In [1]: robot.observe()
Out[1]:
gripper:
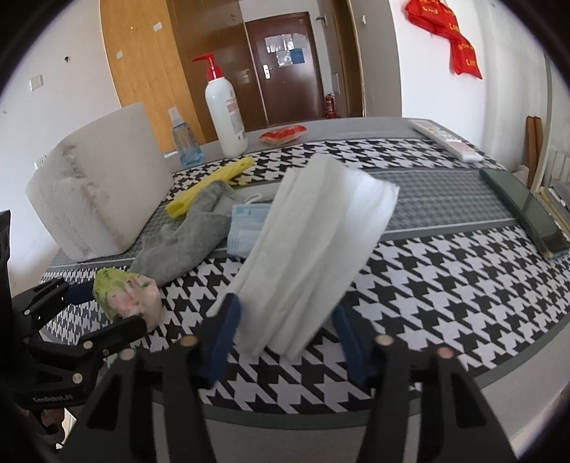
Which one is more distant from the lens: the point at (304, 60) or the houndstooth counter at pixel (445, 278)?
the point at (304, 60)
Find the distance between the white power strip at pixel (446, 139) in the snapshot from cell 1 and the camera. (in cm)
25.1 cm
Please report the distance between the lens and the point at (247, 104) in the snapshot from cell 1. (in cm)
223.9 cm
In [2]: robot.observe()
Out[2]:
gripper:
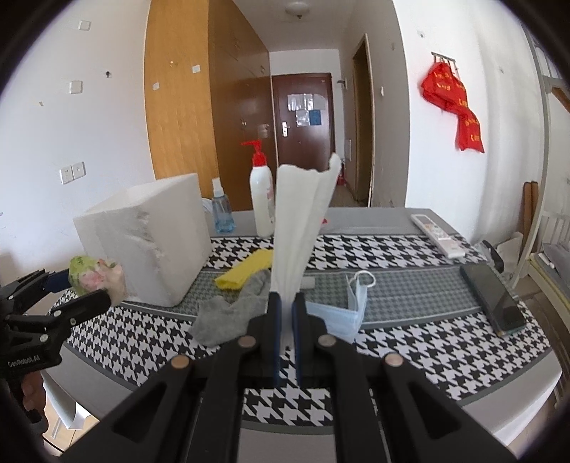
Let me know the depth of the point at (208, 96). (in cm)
114.6 cm
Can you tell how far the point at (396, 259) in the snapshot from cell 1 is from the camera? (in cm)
14.2 cm
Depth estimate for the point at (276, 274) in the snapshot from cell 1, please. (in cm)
11.0 cm
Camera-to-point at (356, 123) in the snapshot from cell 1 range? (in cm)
39.5 cm
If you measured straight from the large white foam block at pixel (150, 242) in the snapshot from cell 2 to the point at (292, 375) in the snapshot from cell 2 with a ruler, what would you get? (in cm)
22.2 cm
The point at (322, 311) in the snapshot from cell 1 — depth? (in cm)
10.6 cm
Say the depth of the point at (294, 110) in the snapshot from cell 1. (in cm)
319.3 cm
